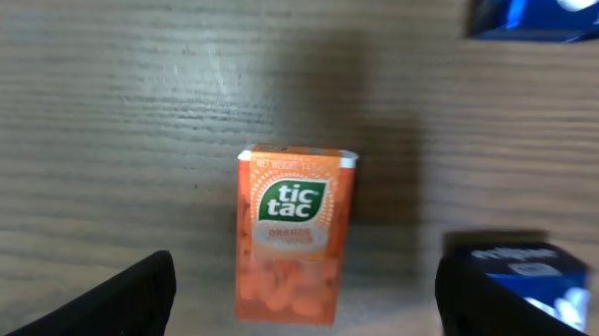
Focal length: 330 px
Question: What translation, sideways and vertical only, points the jaws at the orange box at pixel (x=295, y=178)?
Answer: left by 0.1 inches, then up by 0.8 inches

